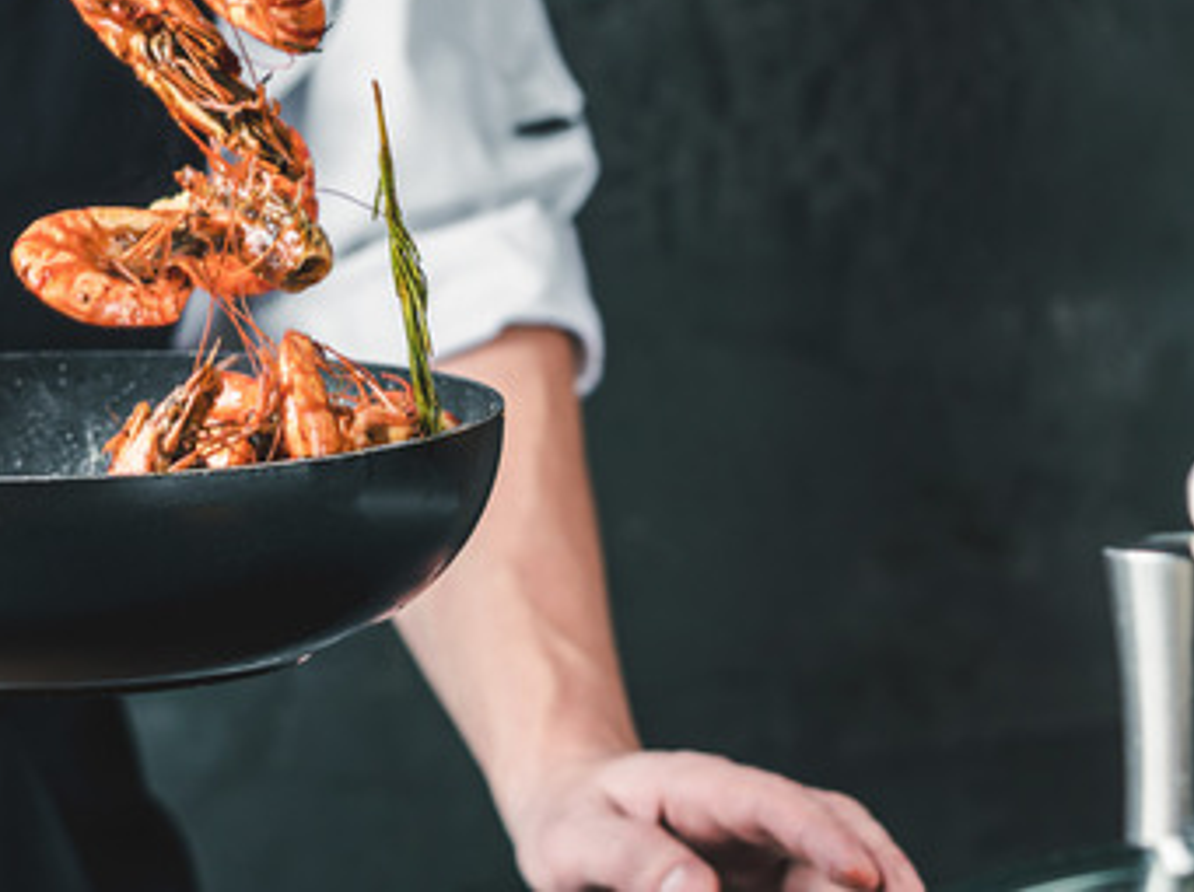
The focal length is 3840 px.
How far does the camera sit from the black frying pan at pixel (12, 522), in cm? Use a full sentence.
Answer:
In camera coordinates, the black frying pan at pixel (12, 522) has a depth of 98.5 centimetres.
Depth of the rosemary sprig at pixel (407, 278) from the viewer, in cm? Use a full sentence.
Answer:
The range from the camera to the rosemary sprig at pixel (407, 278) is 119.2 centimetres.
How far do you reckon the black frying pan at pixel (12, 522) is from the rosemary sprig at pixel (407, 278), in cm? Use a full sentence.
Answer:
A straight line from the black frying pan at pixel (12, 522) to the rosemary sprig at pixel (407, 278) would be 24.6 centimetres long.
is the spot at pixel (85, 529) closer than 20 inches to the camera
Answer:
Nope.
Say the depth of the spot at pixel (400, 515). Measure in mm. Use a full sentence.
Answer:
The camera sees the spot at pixel (400, 515) at a depth of 1026 millimetres.
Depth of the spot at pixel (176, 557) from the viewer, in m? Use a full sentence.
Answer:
From the lens, the spot at pixel (176, 557) is about 0.994 metres away.
